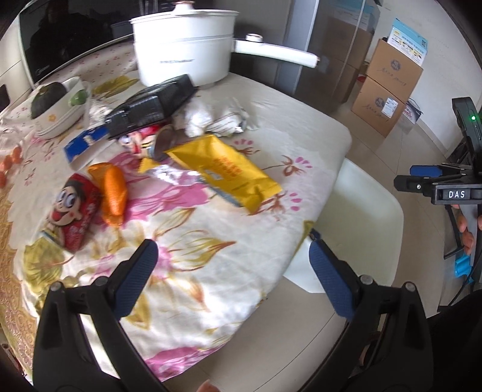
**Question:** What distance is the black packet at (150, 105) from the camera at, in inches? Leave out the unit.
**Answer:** 7

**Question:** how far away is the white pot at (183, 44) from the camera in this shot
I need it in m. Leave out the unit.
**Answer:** 0.25

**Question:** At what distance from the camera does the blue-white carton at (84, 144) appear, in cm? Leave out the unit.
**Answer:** 21

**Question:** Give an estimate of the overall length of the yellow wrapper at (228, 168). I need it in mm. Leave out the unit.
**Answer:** 117

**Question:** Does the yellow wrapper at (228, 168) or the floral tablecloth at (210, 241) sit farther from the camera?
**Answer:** yellow wrapper

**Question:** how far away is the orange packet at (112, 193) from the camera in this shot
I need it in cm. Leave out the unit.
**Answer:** 17

